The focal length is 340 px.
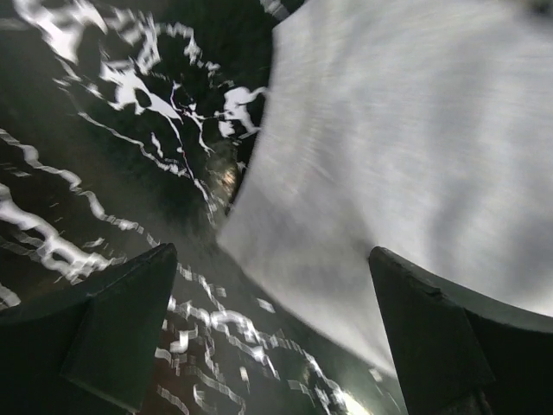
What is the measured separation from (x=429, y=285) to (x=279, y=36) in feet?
0.397

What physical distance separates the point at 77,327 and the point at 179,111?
11.5 cm

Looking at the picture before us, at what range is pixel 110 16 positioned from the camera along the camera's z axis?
147 mm

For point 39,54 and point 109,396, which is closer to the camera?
point 109,396

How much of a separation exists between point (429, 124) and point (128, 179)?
0.150m

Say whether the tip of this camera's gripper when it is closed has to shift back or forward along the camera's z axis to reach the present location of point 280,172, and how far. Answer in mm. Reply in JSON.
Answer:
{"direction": "forward", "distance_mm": 25}

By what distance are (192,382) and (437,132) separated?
0.217 metres

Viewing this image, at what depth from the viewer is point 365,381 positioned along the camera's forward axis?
0.759 feet

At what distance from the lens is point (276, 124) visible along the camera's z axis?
16.5 centimetres

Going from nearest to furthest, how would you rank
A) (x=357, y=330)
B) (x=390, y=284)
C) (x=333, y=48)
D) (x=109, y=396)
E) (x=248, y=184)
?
(x=109, y=396)
(x=390, y=284)
(x=333, y=48)
(x=248, y=184)
(x=357, y=330)

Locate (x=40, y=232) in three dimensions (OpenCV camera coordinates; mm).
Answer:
(-133, 12, 186)

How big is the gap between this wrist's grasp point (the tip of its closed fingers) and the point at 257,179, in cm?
4.5

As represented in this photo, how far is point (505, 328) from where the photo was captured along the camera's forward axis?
0.064 m

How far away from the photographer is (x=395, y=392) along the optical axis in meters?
0.236

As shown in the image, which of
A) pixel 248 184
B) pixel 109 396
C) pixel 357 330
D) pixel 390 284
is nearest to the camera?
pixel 109 396

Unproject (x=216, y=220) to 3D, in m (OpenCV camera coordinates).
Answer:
(-0.034, 0.006, 0.185)

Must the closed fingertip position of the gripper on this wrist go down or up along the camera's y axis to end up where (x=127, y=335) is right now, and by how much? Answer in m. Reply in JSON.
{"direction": "down", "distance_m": 0.018}

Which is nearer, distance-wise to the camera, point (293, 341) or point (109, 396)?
point (109, 396)

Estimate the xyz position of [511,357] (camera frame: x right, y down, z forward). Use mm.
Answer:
(43, 27, 62)

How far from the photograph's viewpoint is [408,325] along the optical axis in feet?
0.355

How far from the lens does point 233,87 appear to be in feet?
0.521

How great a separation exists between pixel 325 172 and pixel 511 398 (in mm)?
124

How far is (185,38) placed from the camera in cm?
15.0

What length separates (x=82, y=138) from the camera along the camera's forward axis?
0.167 m

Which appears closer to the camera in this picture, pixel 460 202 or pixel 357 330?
pixel 460 202

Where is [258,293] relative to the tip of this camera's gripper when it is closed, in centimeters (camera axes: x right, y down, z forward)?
(-0.9, 3.1, 5.3)
